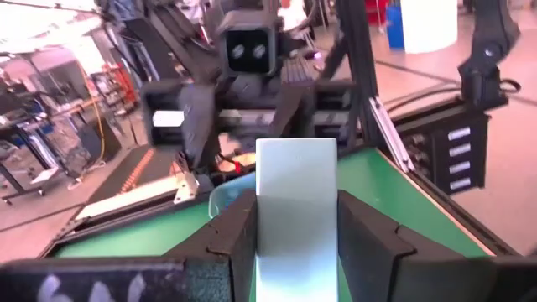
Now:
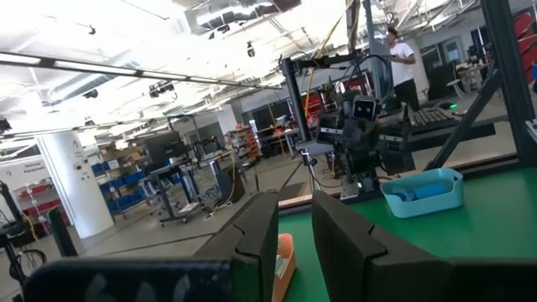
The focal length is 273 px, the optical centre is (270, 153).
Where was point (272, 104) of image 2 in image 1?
hidden
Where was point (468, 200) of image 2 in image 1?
hidden
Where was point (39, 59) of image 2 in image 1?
out of view
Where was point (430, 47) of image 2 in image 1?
out of view
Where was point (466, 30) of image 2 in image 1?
out of view
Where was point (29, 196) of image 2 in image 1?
out of view
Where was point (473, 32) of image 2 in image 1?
out of view
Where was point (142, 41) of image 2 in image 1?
out of view
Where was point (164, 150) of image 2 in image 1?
out of view
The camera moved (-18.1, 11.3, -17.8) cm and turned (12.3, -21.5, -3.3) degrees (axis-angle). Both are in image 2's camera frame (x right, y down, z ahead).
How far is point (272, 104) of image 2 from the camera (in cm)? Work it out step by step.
In image 1: hidden, so can't triangulate
Estimated depth ≈ 533.0 cm
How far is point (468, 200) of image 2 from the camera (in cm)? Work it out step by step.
In image 1: hidden, so can't triangulate
Estimated depth ≈ 50.0 cm
